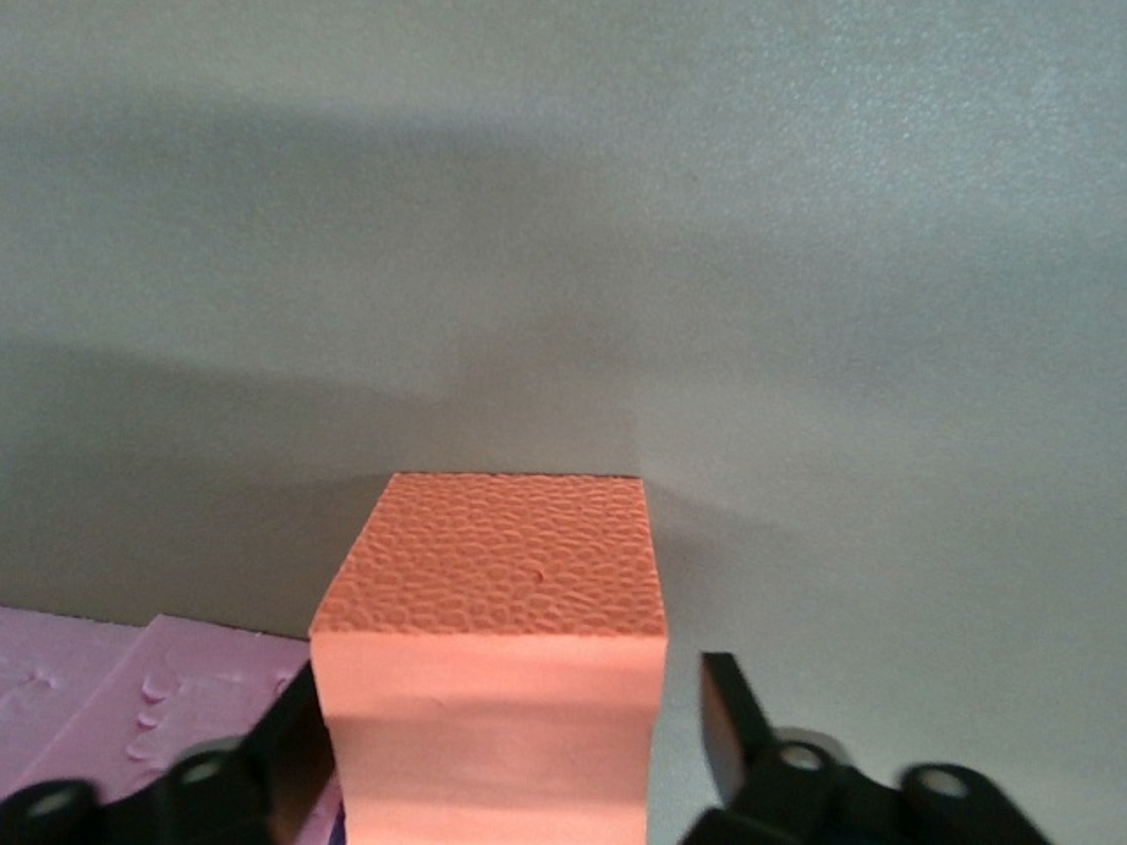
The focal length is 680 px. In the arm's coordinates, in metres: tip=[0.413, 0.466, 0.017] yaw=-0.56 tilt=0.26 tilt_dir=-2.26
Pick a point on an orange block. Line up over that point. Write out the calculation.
Orange block: at (486, 632)
Spot straight below the gripper: (522, 673)
Gap right in the image ≈ -0.001 m
Gap up in the image ≈ 0.043 m
Image right, in the arm's axes = (cos(yaw), sin(yaw)) = (cos(-0.56), sin(-0.56)) = (0.847, -0.531)
Image up, in the arm's axes = (-sin(yaw), cos(yaw)) = (0.531, 0.847)
Move = gap right · image right + gap up · image up = -0.001 · (0.847, -0.531) + 0.043 · (0.531, 0.847) = (0.022, 0.037) m
New position = tip + move = (0.413, 0.466) + (0.022, 0.037) = (0.435, 0.503) m
Length of the move = √(0.022² + 0.037²) = 0.043 m
Lined up before moving (within 0.02 m)? 0.043 ≥ 0.02, so no
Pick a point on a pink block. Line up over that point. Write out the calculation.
Pink block: at (57, 659)
Spot straight below the gripper: (522, 673)
Gap right in the image ≈ -0.116 m
Gap up in the image ≈ 0.000 m
Image right, in the arm's axes = (cos(yaw), sin(yaw)) = (cos(-0.56), sin(-0.56)) = (0.847, -0.531)
Image up, in the arm's axes = (-sin(yaw), cos(yaw)) = (0.531, 0.847)
Move = gap right · image right + gap up · image up = -0.116 · (0.847, -0.531) + 0.000 · (0.531, 0.847) = (-0.098, 0.062) m
New position = tip + move = (0.413, 0.466) + (-0.098, 0.062) = (0.315, 0.528) m
Length of the move = √((-0.098)² + 0.062²) = 0.116 m
Lined up before moving (within 0.02 m)? 0.116 ≥ 0.02, so no
